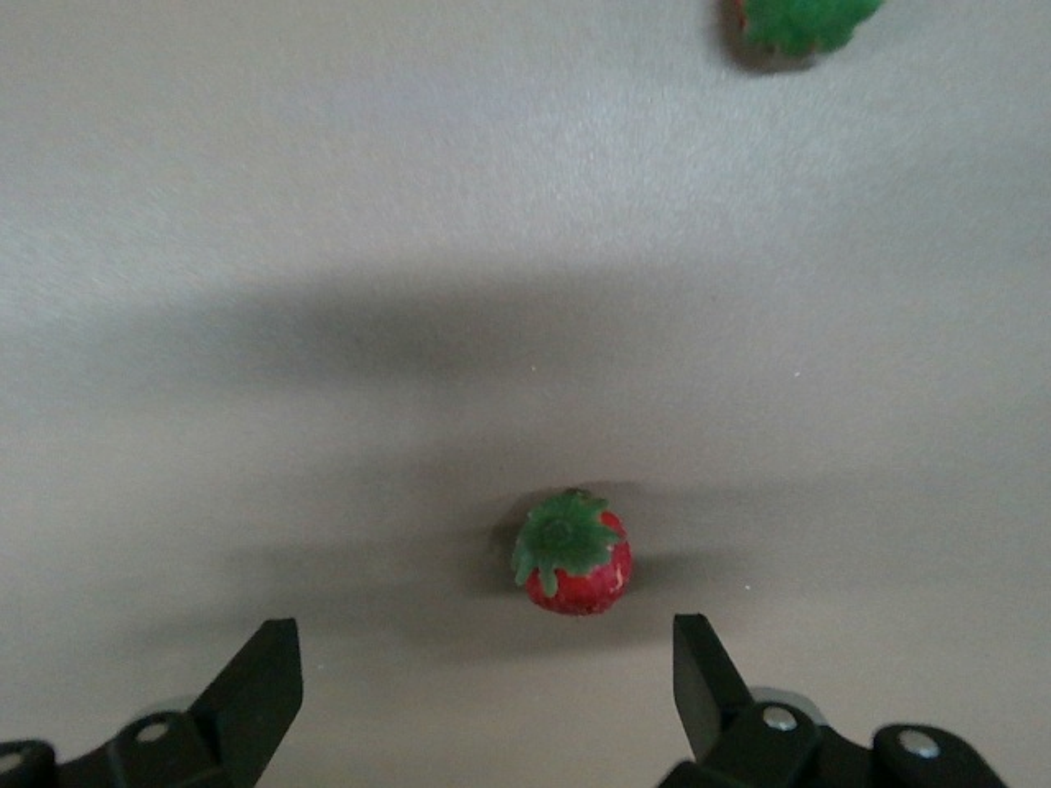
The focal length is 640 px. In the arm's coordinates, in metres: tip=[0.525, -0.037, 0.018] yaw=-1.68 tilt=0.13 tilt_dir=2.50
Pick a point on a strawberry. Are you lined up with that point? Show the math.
Strawberry: at (570, 558)
Spot straight below the gripper: (497, 579)
Gap right in the image ≈ 0.021 m
Gap up in the image ≈ 0.019 m
Image right, in the arm's axes = (cos(yaw), sin(yaw)) = (cos(-1.68), sin(-1.68)) = (-0.109, -0.994)
Image up, in the arm's axes = (-sin(yaw), cos(yaw)) = (0.994, -0.109)
Move = gap right · image right + gap up · image up = 0.021 · (-0.109, -0.994) + 0.019 · (0.994, -0.109) = (0.017, -0.023) m
Goal = tip + move = (0.525, -0.037) + (0.017, -0.023) = (0.542, -0.060) m
Distance to move = √(0.017² + (-0.023)²) = 0.029 m
Lined up (within 0.02 m)? 0.029 ≥ 0.02, so no
